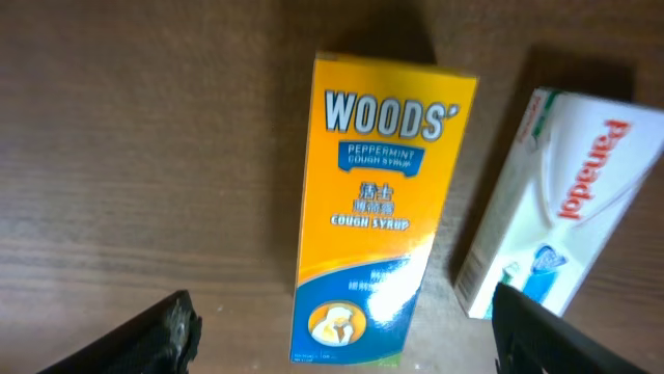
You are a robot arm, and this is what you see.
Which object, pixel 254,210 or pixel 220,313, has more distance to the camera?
Pixel 220,313
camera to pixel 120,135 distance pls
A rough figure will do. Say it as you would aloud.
Sixteen centimetres
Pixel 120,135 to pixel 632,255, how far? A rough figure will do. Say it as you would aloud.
Twenty-nine centimetres
